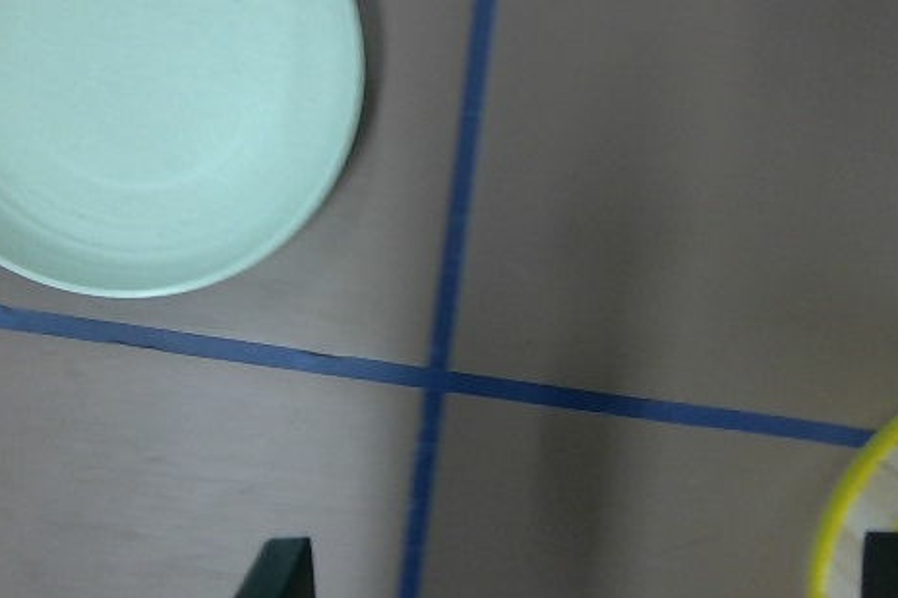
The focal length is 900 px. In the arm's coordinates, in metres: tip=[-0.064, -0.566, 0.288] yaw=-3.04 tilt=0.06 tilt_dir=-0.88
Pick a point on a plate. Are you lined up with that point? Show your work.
Plate: pixel (126, 72)
Where the gripper would land: (563, 315)
Gap right in the picture ~ -0.205 m
Gap up in the picture ~ 0.122 m
Picture right, in the arm's axes = (cos(yaw), sin(yaw)) = (cos(-3.04), sin(-3.04)) = (-0.995, -0.101)
Picture up, in the arm's axes = (-sin(yaw), cos(yaw)) = (0.101, -0.995)
Move = gap right * picture right + gap up * picture up = -0.205 * (-0.995, -0.101) + 0.122 * (0.101, -0.995) = (0.216, -0.101) m
New position = tip + move = (-0.064, -0.566) + (0.216, -0.101) = (0.152, -0.667) m
Length of the move = sqrt(0.216**2 + (-0.101)**2) = 0.238 m
Lined up (within 0.02 m)? 0.238 >= 0.02, so no
